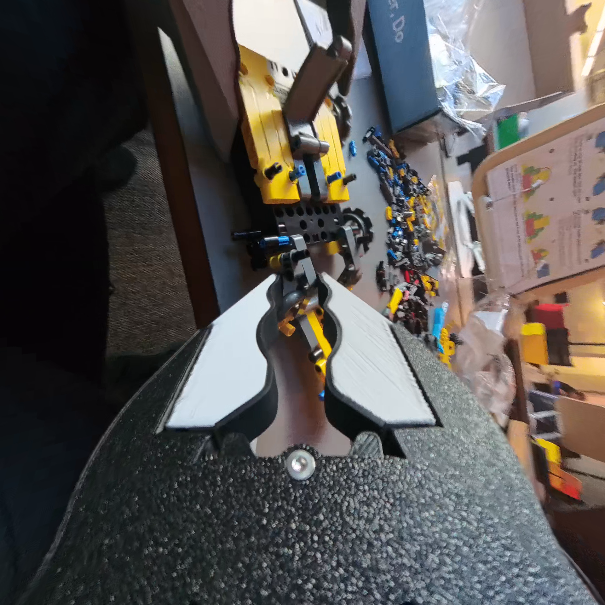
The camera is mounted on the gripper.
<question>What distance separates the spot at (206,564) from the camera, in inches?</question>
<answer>1.6 in, roughly.</answer>
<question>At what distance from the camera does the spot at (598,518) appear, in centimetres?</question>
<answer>Somewhere near 60.8 cm.</answer>
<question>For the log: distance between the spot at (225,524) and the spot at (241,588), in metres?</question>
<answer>About 0.008 m, straight-line.</answer>
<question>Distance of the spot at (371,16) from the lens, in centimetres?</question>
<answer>29.0 cm.</answer>
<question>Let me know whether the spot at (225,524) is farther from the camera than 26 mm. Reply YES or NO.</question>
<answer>YES</answer>
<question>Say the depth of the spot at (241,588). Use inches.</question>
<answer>Somewhere near 1.5 in.</answer>
